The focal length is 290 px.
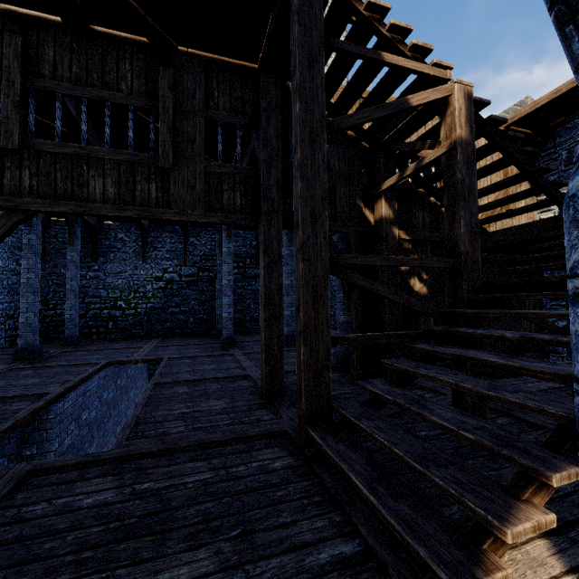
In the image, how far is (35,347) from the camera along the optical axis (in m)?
8.95

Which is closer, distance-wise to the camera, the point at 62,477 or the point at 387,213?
the point at 62,477

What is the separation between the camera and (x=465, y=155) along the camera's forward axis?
3.97m

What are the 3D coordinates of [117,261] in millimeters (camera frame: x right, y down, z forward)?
(-8916, -1474, 14977)

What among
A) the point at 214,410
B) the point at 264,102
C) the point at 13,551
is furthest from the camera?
the point at 264,102

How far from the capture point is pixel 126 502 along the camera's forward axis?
7.84ft

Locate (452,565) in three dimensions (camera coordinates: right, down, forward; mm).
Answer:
(794, 1343, 1407)

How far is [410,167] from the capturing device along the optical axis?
4723 millimetres

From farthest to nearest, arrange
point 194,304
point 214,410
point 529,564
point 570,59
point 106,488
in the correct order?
point 194,304 > point 214,410 > point 106,488 > point 529,564 > point 570,59

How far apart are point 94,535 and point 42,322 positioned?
51.7 feet

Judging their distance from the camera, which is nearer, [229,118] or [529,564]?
[529,564]

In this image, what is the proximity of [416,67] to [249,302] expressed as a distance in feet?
44.9

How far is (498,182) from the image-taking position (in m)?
5.09

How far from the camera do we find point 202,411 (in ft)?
14.6

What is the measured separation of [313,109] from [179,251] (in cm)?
1415

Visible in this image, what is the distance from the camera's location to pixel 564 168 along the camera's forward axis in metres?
6.97

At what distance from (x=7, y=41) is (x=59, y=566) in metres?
6.25

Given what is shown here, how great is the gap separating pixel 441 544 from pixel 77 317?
47.8 feet

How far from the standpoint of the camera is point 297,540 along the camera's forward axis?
1981 millimetres

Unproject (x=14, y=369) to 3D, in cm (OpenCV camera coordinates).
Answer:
(-726, 211, 763)

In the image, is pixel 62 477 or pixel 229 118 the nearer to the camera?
pixel 62 477

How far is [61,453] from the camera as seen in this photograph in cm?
529

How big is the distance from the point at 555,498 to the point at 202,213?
533 cm
